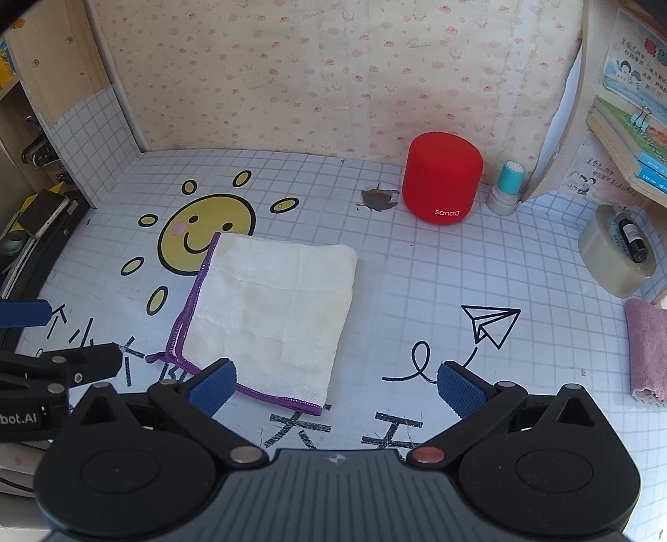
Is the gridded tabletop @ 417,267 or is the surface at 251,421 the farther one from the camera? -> The gridded tabletop @ 417,267
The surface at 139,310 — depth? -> 0.268 m
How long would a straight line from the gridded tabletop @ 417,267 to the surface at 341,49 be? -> 0.238 m
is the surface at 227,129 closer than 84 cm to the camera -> Yes
